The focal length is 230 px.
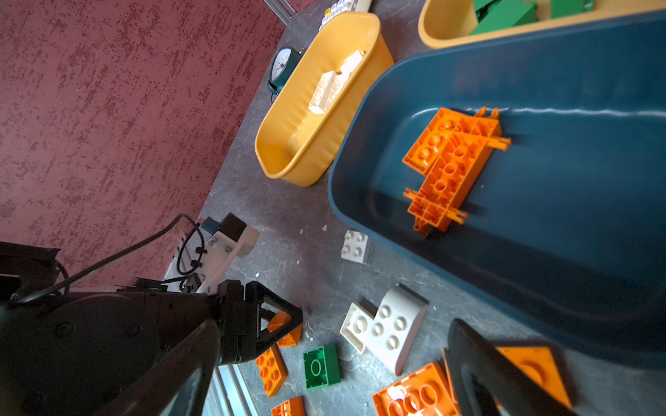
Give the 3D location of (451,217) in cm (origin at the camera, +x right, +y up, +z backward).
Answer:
(10.2, -1.0, -19.3)

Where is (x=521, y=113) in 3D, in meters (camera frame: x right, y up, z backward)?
(0.167, 0.073, -0.200)

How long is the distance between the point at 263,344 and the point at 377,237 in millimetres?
154

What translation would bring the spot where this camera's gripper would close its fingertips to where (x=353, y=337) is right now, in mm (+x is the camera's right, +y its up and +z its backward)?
(25, -76, -141)

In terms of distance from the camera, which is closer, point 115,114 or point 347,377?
point 347,377

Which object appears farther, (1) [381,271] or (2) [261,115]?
(2) [261,115]

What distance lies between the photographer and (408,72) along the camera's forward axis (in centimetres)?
23.4

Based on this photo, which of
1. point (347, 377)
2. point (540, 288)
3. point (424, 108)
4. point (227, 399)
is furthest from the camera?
point (227, 399)

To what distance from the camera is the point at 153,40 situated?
22.64 inches

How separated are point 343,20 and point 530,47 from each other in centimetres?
27.5

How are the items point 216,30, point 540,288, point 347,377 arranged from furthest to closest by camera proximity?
1. point 216,30
2. point 347,377
3. point 540,288

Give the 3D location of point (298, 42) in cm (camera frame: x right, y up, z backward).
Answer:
(-8.1, 40.1, -62.0)

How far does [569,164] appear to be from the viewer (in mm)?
170

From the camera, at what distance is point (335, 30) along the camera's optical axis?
37.4cm

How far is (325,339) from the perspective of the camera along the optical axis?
0.874 feet

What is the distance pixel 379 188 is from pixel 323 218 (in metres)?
0.096

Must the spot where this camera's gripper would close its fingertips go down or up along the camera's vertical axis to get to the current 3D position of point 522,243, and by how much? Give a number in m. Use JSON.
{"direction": "up", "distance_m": 0.023}

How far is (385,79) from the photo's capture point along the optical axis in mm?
244

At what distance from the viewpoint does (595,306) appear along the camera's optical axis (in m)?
0.141

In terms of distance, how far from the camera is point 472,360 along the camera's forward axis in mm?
80

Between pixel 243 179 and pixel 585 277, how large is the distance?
22.23 inches

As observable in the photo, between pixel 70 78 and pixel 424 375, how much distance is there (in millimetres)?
811

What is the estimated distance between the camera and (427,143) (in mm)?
242

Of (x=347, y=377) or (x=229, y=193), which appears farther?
(x=229, y=193)

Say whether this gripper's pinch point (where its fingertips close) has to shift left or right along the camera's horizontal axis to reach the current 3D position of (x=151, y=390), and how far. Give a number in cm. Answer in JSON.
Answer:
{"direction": "left", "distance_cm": 4.7}

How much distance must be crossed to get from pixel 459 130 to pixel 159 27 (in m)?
0.735

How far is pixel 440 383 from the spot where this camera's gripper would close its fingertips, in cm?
13.9
